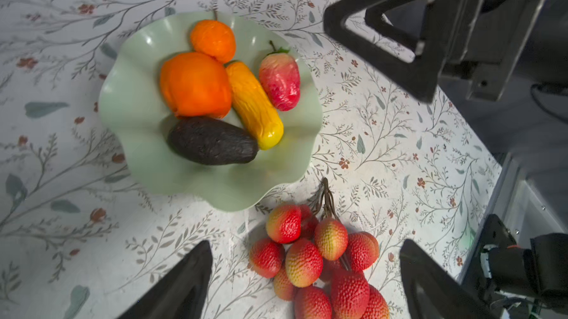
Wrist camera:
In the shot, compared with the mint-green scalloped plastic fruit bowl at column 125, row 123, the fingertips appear lower.
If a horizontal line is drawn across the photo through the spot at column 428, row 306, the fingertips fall above it.
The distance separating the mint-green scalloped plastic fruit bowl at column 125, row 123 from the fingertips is 19.8 centimetres.
